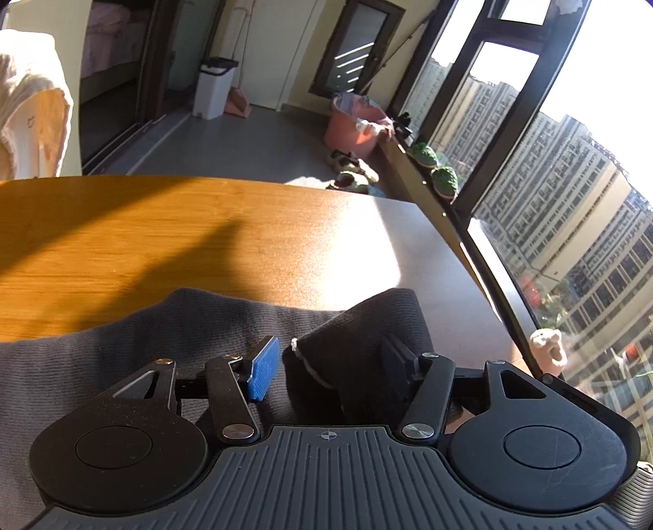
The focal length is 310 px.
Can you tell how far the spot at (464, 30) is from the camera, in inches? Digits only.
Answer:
57.2
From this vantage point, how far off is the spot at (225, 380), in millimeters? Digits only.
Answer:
83
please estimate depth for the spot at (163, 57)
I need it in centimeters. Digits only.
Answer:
106.2
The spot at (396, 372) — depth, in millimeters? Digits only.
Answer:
116
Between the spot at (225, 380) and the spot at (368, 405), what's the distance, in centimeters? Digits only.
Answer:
9.3
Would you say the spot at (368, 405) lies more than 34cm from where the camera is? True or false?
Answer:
False
